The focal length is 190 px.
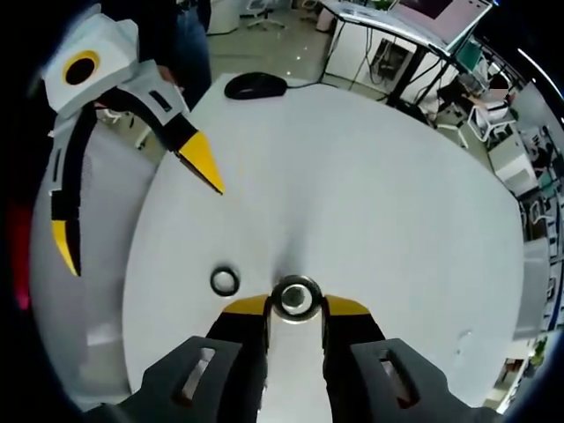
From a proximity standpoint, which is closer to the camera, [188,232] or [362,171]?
[188,232]

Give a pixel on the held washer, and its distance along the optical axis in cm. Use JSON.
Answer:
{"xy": [297, 297], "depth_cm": 13.4}

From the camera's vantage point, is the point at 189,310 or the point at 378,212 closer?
the point at 189,310

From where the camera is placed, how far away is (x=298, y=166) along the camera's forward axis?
0.793 feet

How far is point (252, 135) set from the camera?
0.252 m

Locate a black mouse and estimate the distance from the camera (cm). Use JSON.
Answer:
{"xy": [256, 85], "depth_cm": 25.7}

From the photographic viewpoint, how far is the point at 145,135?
42.62 inches

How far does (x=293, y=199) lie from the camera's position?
0.228 metres

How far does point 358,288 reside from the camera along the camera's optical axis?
0.203 m

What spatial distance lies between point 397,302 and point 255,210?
0.734 ft

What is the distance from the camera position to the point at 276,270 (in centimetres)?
20.2

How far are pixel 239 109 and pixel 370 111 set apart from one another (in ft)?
0.788

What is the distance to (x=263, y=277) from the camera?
199mm

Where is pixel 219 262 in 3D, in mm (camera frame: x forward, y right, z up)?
(199, -80, -54)

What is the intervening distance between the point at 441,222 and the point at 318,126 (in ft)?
0.863

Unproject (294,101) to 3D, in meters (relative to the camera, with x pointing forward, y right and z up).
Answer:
(0.280, 0.009, 0.196)

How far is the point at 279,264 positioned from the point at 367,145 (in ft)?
0.731

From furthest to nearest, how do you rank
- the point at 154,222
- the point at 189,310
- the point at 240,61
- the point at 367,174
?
the point at 240,61
the point at 367,174
the point at 154,222
the point at 189,310

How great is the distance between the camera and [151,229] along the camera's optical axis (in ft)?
0.660
